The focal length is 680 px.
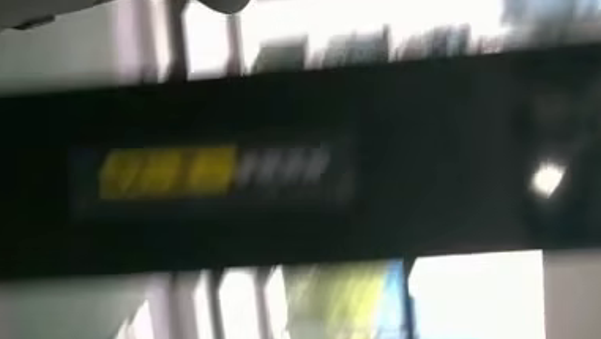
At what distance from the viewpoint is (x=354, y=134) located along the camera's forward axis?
42.6 cm

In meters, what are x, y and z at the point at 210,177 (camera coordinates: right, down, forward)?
(-0.057, 0.004, 0.444)

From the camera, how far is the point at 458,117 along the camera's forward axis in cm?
41.4

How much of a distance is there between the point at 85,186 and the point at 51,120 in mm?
50

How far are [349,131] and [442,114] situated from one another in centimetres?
5.9

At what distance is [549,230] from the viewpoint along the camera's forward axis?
41.9 cm

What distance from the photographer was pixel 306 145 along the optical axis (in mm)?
431

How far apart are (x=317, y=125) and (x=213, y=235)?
10.0 centimetres

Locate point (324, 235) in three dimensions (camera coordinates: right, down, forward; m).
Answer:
(0.016, 0.042, 0.440)

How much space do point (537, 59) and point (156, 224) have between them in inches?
10.40

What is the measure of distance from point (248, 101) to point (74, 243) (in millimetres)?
155

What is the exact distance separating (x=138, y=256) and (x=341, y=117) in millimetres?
165

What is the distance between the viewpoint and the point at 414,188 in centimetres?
42.6

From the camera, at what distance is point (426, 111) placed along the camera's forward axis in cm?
41.7

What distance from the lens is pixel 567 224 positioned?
1.369 feet

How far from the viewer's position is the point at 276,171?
437 millimetres

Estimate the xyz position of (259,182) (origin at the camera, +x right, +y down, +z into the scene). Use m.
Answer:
(-0.025, 0.007, 0.440)

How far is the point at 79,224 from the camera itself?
0.466 m
